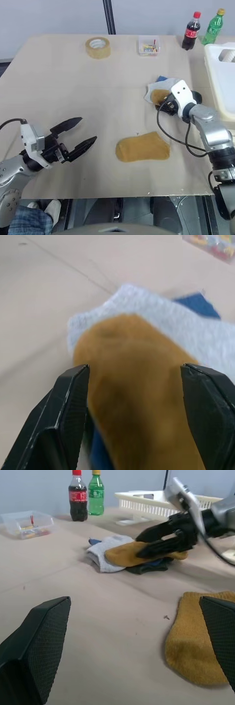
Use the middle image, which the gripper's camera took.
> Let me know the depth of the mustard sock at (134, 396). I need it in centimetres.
9.6 centimetres
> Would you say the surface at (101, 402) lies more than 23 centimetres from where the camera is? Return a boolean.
false
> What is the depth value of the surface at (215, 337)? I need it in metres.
0.156 metres
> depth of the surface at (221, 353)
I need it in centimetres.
14.8 centimetres
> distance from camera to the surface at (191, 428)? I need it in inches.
3.1 inches
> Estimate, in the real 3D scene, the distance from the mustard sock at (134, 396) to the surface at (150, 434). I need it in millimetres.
19 millimetres
